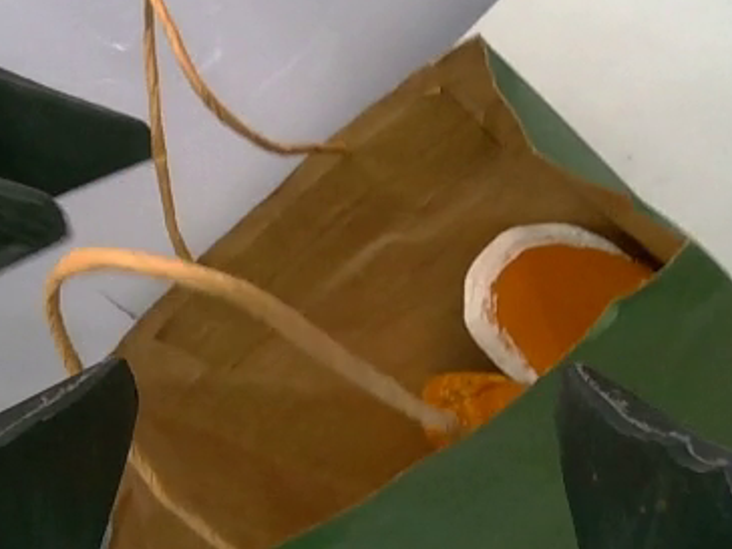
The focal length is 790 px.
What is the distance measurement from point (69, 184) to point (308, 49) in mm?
422

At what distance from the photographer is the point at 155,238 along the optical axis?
29.92 inches

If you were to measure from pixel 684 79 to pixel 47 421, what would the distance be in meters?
0.49

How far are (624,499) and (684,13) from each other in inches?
19.85

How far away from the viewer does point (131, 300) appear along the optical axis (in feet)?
2.63

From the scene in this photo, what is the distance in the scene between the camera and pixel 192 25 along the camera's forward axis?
25.16 inches

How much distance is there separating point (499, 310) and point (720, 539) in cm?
21.8

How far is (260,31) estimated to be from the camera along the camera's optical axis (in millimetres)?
659

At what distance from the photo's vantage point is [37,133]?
0.29 m

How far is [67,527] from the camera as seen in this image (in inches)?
4.68

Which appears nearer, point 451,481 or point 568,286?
point 451,481

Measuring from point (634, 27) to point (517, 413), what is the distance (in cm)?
43.9

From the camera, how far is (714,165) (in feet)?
1.54

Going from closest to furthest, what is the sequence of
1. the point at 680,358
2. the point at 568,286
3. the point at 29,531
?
the point at 29,531 < the point at 680,358 < the point at 568,286

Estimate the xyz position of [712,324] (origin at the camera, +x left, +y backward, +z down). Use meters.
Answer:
(-0.086, -0.194, 0.013)

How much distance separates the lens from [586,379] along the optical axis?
0.438 feet

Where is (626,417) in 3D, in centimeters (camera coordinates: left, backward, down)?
(-3.8, -11.3, 2.1)

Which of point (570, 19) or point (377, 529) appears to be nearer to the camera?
point (377, 529)

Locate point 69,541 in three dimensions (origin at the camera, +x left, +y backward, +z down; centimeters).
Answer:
(4.5, -12.0, 4.1)

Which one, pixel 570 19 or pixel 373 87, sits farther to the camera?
pixel 373 87

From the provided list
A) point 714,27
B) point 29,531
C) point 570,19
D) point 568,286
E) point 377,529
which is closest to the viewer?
point 29,531

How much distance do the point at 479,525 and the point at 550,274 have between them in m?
0.10

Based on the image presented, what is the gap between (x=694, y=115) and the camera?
1.619ft
